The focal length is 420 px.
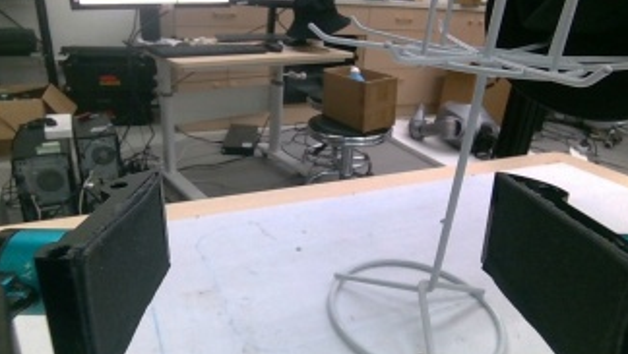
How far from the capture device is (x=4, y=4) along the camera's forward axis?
2.453m

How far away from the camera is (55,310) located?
62mm

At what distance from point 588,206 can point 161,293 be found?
534 mm

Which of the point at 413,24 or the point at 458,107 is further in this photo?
the point at 413,24

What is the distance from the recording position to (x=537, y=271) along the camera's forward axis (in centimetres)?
8.7

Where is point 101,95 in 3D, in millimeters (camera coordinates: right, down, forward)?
(-1328, -510, 2538)

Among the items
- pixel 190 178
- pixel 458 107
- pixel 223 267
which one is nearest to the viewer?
pixel 223 267

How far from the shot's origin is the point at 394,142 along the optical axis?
107.87 inches

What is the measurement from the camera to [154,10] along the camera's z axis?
1636 millimetres

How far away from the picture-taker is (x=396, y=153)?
8.430 ft

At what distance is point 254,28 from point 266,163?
2.862ft

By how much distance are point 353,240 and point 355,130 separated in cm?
112.0

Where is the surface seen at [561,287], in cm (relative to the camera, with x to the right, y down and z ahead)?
(4.5, 2.0, 8.1)

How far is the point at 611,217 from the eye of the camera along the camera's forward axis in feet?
1.774

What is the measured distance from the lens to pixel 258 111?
7.087ft

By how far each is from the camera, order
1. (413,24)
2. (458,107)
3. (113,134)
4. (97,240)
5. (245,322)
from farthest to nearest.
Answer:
(413,24) > (458,107) > (113,134) > (245,322) > (97,240)

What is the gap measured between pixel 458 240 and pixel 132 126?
8.607ft

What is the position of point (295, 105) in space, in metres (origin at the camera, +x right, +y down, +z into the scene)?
(-0.128, -0.482, 2.828)

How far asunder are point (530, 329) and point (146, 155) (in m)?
2.087

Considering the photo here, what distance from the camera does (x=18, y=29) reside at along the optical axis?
2.321 metres

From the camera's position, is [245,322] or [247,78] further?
[247,78]

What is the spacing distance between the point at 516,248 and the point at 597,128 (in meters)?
3.920

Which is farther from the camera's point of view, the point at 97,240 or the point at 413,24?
the point at 413,24
